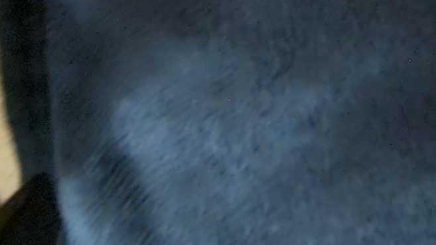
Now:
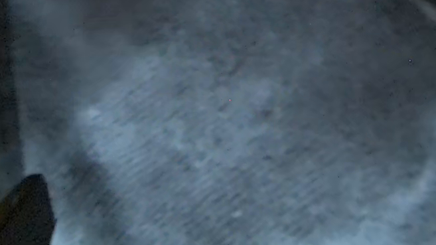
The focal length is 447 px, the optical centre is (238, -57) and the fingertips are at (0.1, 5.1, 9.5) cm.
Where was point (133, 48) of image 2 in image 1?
[171, 40]
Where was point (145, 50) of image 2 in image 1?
[184, 43]
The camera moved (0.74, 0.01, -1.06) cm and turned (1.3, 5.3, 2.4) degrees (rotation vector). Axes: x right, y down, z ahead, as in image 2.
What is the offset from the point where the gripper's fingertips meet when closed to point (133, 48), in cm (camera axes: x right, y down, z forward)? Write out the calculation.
Same point in image 1: (171, 40)
Lens distortion: small
Without the rotation = (171, 40) rotated by (-1.3, -5.3, -2.4) degrees = (132, 56)
Shift in y = 56 - 48 = 8 px, too small to triangulate
Depth by eye ~ 10.7 cm
Right of the camera ~ -2.5 cm
Down from the camera ~ 2.3 cm
Offset = (right, down, depth) - fingertips = (-2.5, 2.3, 10.7) - (0.1, 5.1, 9.5) = (-2.6, -2.8, 1.2) cm
Between the fingers? no
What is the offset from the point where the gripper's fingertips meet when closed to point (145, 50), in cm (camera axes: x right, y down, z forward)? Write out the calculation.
Same point in image 1: (184, 43)
Lens distortion: small
Without the rotation = (184, 43) rotated by (-1.3, -5.3, -2.4) degrees = (146, 58)
Shift in y = 58 - 50 = 8 px, too small to triangulate
Depth by eye ~ 10.7 cm
Right of the camera ~ -2.2 cm
Down from the camera ~ 2.4 cm
Offset = (right, down, depth) - fingertips = (-2.2, 2.4, 10.7) - (0.1, 5.1, 9.5) = (-2.3, -2.7, 1.2) cm
Between the fingers? no
